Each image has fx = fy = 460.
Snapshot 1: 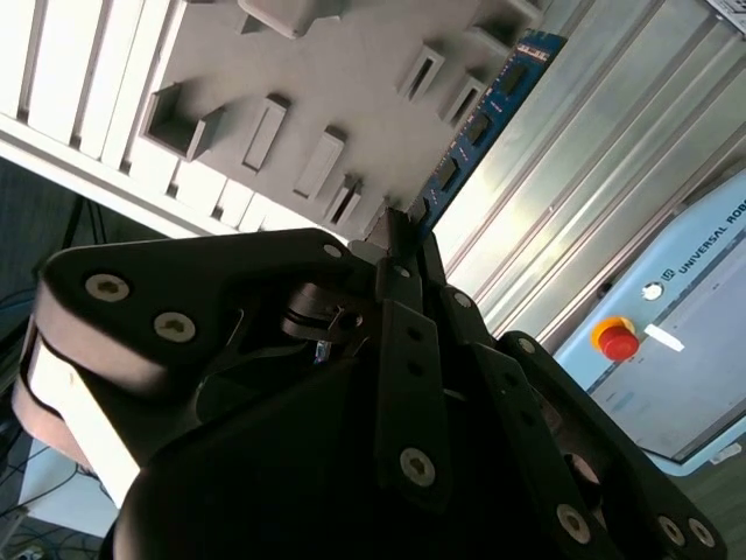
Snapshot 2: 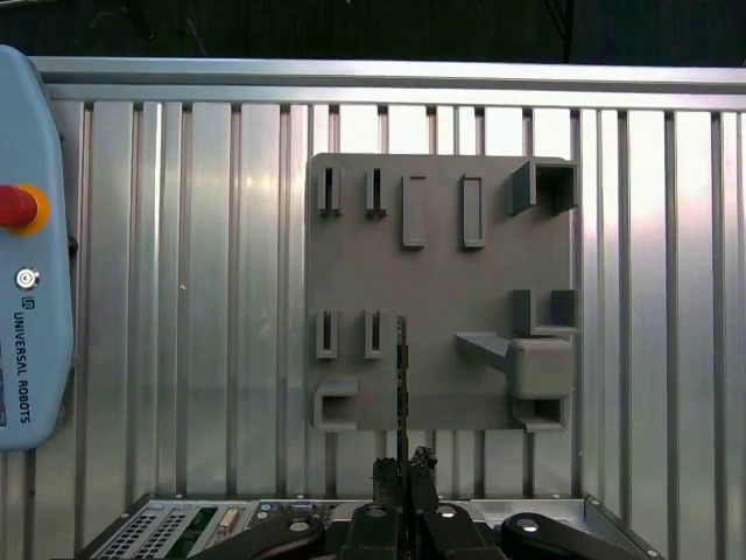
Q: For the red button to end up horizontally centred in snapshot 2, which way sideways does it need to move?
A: right
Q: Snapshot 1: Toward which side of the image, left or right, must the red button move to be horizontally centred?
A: left
